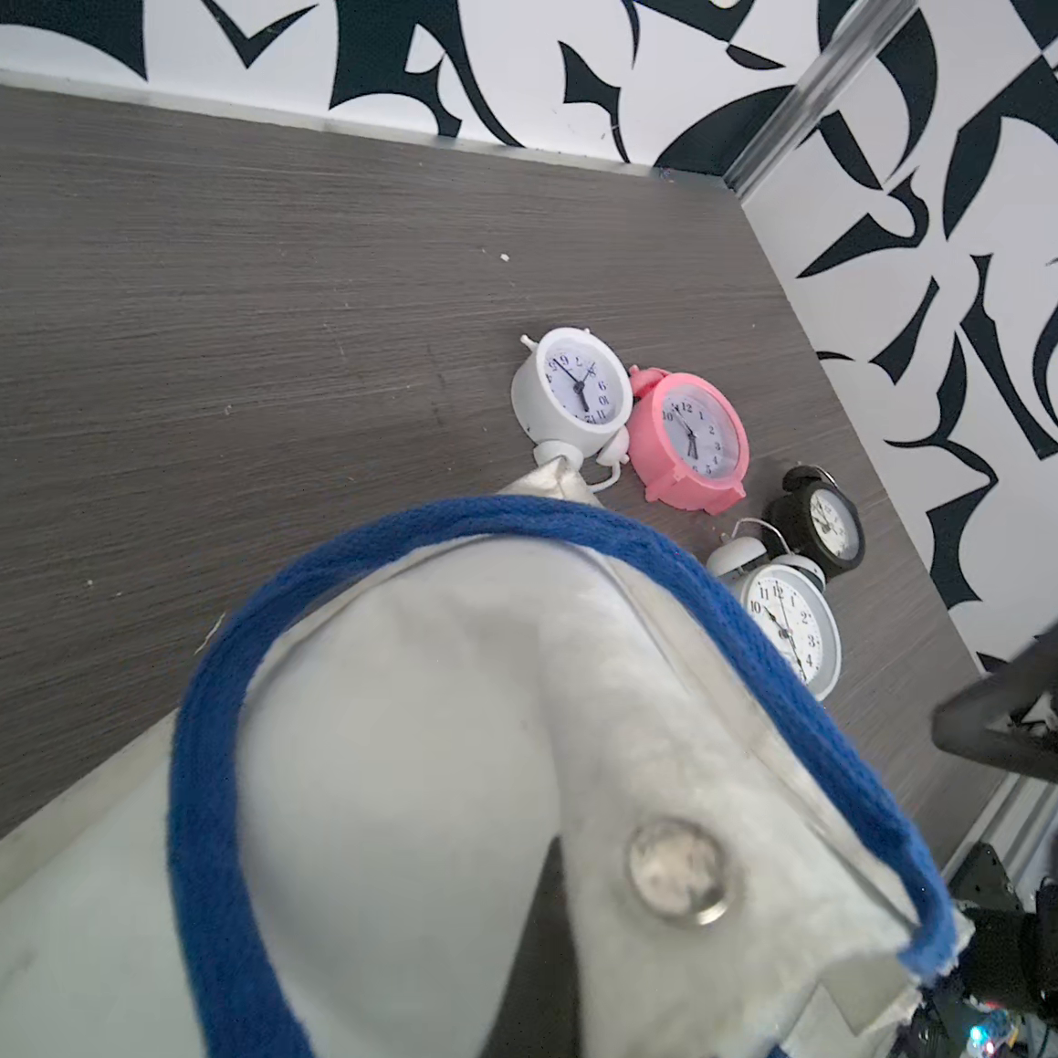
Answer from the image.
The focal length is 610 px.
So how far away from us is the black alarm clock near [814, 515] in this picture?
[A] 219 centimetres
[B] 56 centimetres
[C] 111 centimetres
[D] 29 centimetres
[B]
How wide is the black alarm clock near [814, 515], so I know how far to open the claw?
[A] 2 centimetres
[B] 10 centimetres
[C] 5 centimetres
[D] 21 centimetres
[B]
